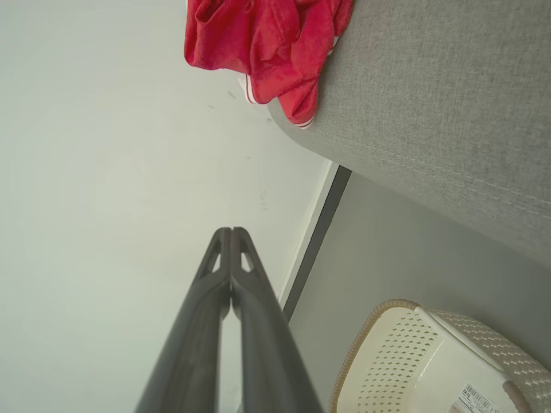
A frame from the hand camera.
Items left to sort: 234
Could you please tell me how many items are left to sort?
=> There are 234 items left to sort.
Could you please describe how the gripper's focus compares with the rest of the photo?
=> The nearest parts of the gripper look blurry, while the rest of the scene is fairly sharp.
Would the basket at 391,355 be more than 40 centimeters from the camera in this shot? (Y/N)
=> Y
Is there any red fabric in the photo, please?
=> Yes, there is.
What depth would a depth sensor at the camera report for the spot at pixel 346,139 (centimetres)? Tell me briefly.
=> Roughly 27.4 centimeters.
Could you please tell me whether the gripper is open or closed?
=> The gripper appears closed, with its fingertips together.
